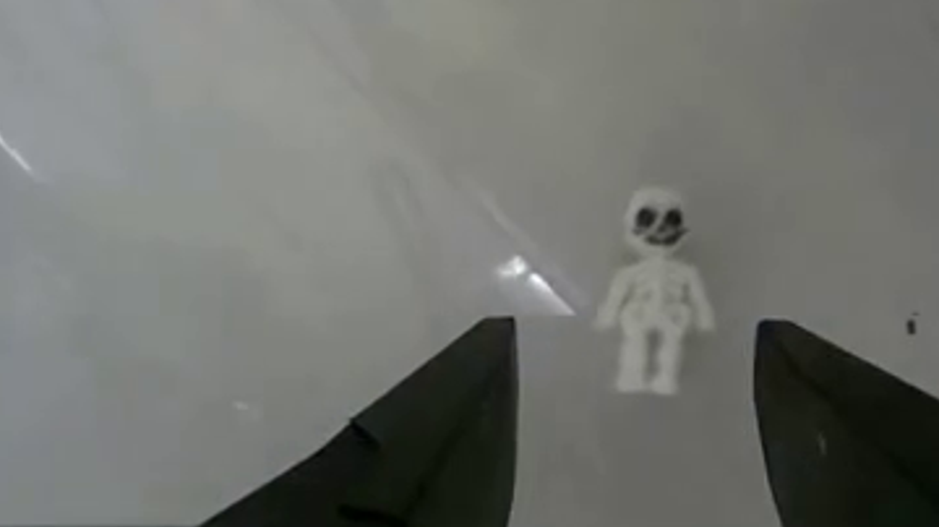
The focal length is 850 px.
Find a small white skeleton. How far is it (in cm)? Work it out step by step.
Pixel: (655, 303)
Edge pixels: (634, 393), (685, 218)
Span in pixels = sqrt((685 - 634)**2 + (393 - 218)**2) = 182 px
True span ~ 3.3 cm
Depth = focal length * true span / span in pixels = 850 * 3.3 / 182 = 15.4 cm
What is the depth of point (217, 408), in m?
0.142
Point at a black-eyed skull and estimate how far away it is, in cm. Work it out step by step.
Pixel: (655, 225)
Edge pixels: (657, 189), (657, 254)
Span in pixels = 254 - 189 = 65 px
True span ~ 1.2 cm
Depth = focal length * true span / span in pixels = 850 * 1.2 / 65 = 15.7 cm
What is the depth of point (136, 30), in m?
0.155
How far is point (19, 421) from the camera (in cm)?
14.0
